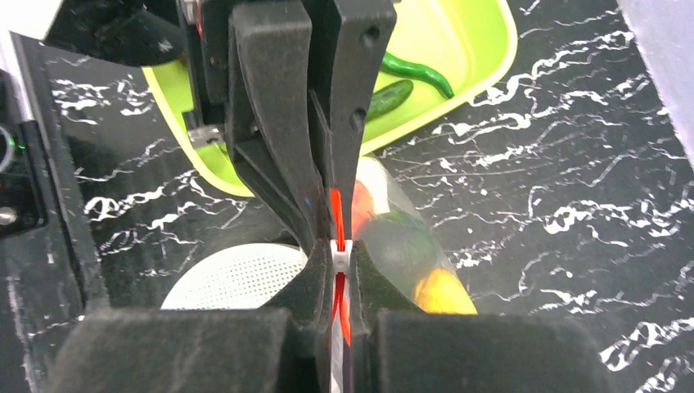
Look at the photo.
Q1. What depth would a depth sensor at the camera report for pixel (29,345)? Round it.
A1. 38 cm

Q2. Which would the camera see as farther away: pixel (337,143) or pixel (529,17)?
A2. Pixel (529,17)

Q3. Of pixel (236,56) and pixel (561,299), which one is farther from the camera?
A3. Pixel (561,299)

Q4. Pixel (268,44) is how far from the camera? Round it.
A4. 10 cm

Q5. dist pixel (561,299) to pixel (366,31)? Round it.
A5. 41 cm

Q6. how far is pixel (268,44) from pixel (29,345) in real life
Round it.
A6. 48 cm

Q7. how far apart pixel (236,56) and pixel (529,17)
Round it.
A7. 47 cm

